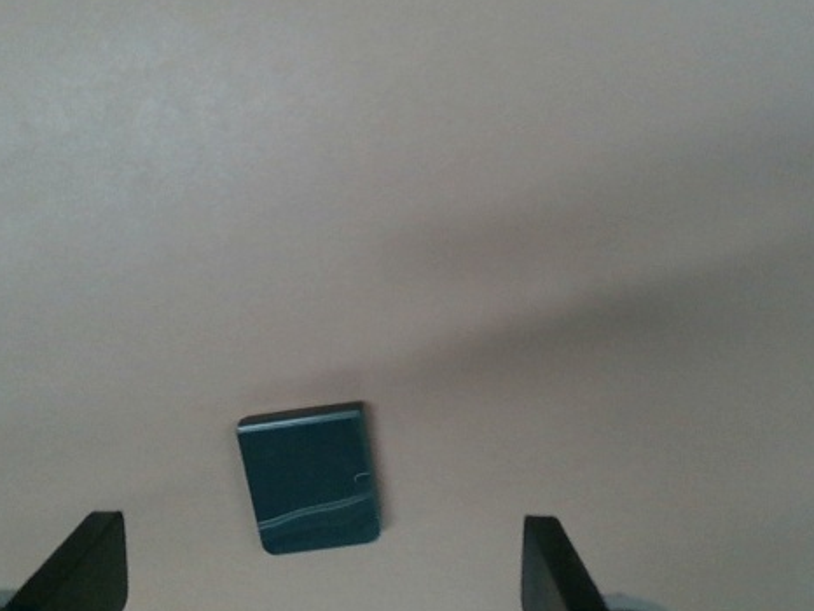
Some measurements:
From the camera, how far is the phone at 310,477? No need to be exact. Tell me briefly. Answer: Approximately 39 centimetres.
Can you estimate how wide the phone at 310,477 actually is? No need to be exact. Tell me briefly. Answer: roughly 7 centimetres
